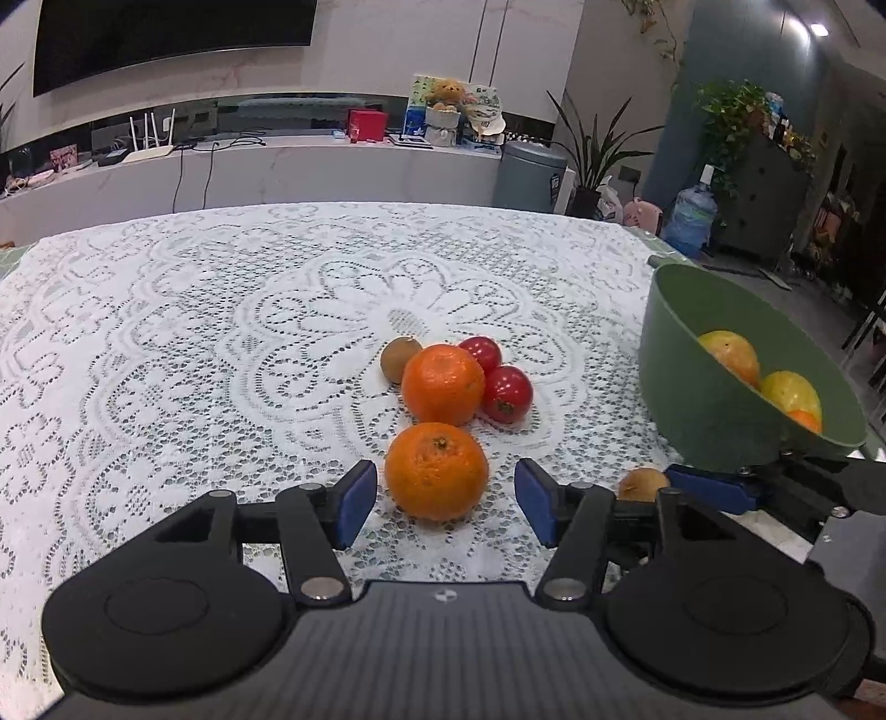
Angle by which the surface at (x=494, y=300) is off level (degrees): 0°
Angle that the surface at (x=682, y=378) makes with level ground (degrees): 78°
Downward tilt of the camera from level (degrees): 37°
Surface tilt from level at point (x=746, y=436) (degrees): 77°
